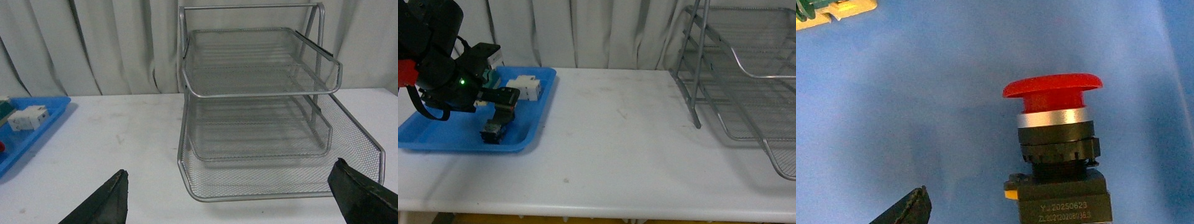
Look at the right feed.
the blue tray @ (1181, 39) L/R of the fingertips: right
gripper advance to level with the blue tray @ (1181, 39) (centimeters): 5.8
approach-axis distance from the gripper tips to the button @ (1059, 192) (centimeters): 0.8
